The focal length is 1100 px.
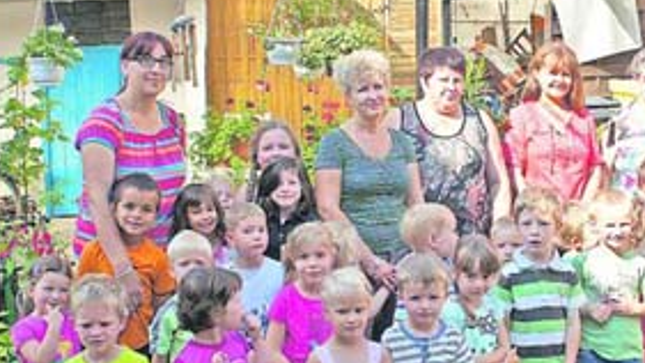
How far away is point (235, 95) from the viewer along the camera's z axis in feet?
39.9

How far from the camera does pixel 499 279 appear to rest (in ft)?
12.4

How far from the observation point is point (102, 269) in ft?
12.2

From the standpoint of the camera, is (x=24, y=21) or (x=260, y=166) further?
(x=24, y=21)

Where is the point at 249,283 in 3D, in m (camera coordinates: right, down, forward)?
(-0.24, 0.34, 3.72)

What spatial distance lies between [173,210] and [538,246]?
4.23 ft

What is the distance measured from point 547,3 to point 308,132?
194 inches

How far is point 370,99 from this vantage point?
3.87 metres

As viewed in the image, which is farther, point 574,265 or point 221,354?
point 574,265

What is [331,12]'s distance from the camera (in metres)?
11.0

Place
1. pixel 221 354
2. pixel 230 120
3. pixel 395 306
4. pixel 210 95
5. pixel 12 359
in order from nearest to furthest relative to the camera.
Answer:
1. pixel 221 354
2. pixel 395 306
3. pixel 12 359
4. pixel 230 120
5. pixel 210 95

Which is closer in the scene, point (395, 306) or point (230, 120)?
point (395, 306)

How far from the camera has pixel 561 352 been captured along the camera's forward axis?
3834mm

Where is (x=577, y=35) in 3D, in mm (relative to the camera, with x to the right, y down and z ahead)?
(2558, -1469, 10874)

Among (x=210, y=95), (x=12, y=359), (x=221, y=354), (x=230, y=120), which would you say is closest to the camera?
(x=221, y=354)

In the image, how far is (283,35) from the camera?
9080 millimetres

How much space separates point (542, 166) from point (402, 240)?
860 mm

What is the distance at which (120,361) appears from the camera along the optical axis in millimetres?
3157

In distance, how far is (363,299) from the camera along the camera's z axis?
3208 millimetres

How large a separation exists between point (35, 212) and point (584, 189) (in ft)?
10.0

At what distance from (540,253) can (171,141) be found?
1381 millimetres

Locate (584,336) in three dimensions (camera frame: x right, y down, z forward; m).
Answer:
(0.98, 0.58, 4.04)

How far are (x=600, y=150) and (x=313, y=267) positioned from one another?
5.46 ft
